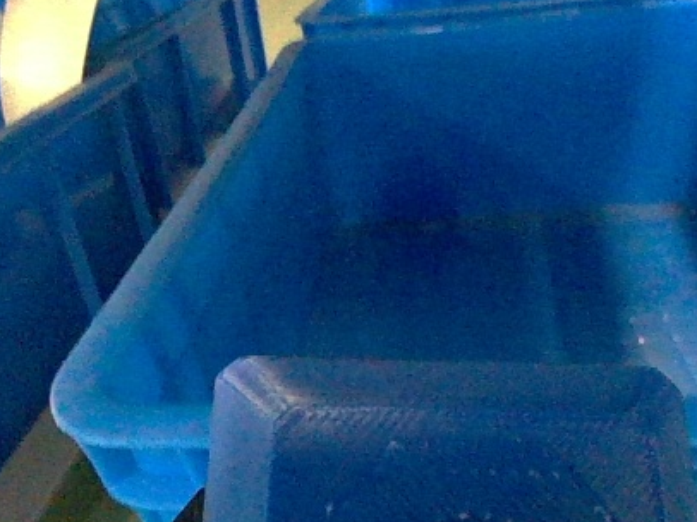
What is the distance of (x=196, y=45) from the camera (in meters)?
0.753

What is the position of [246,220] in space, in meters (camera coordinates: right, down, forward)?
(-0.049, -0.019, 0.337)

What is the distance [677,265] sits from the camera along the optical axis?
48.2cm

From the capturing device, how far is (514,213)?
1.876 ft

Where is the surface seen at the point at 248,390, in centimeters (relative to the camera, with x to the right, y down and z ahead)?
(-0.9, 1.2, 6.4)

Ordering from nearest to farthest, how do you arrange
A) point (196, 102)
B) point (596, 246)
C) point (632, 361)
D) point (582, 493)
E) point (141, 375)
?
point (582, 493) → point (141, 375) → point (632, 361) → point (596, 246) → point (196, 102)

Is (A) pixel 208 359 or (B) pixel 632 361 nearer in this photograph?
(A) pixel 208 359

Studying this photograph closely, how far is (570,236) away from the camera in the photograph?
0.533m

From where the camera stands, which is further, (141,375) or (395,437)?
(141,375)

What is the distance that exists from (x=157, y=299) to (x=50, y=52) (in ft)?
1.169

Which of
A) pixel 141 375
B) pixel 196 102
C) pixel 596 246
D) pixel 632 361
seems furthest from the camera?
pixel 196 102

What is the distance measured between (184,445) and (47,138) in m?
0.326

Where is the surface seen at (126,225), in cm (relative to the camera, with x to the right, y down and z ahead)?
(-17.4, -2.7, 54.6)

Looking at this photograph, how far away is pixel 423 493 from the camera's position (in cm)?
5.9

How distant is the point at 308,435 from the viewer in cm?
6.0

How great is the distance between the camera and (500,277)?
50.4cm

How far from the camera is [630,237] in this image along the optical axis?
1.700 ft

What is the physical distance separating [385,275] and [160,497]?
35.8 cm

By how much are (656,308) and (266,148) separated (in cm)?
26.9

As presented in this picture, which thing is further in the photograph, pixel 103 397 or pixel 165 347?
pixel 165 347

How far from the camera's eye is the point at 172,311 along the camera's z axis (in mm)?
239

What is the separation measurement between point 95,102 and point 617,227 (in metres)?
0.392

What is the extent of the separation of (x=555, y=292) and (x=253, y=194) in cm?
23.6
